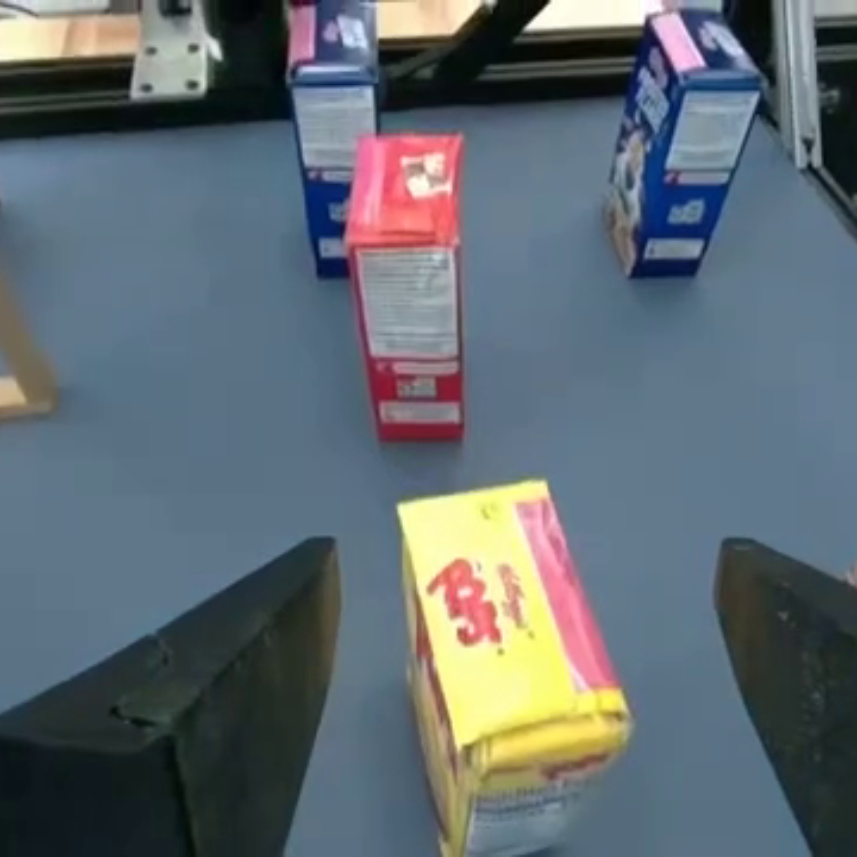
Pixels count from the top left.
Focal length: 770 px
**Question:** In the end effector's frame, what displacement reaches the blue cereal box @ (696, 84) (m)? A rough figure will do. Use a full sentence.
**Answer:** Your fingertips get to the blue cereal box @ (696, 84) if you move the hand 0.10 meters to the right, 0.09 meters up and 0.30 meters forward.

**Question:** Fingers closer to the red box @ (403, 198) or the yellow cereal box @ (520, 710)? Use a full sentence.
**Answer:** When the yellow cereal box @ (520, 710) and the red box @ (403, 198) are compared by distance to the fingertips, the closer is the yellow cereal box.

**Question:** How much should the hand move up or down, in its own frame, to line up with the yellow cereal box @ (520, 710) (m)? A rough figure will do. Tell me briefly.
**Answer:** You'd move 0.06 meters down.

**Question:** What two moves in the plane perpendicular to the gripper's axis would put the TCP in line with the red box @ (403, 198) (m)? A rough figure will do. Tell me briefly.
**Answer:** Shift 0.03 meters to the left and 0.04 meters up.

